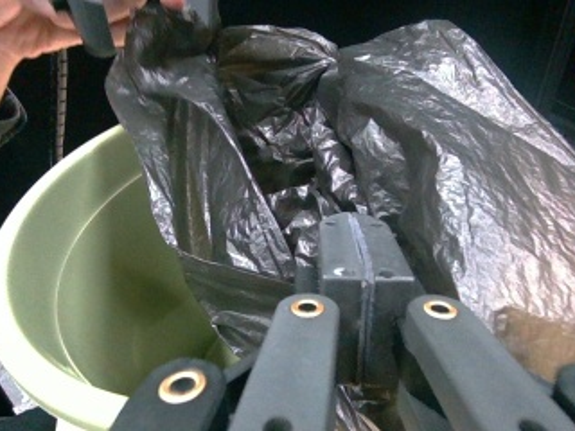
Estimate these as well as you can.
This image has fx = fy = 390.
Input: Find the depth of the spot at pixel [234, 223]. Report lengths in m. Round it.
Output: 0.16
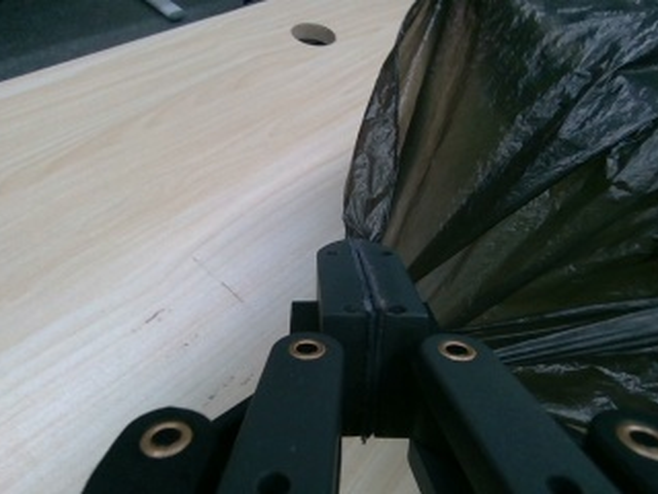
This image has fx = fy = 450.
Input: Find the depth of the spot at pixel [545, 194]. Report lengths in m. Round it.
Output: 0.13
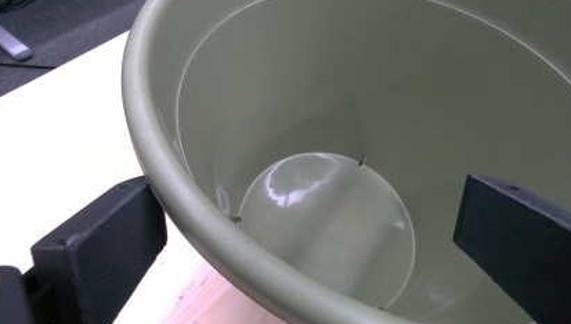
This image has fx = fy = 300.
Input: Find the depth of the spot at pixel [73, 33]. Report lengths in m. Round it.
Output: 1.40
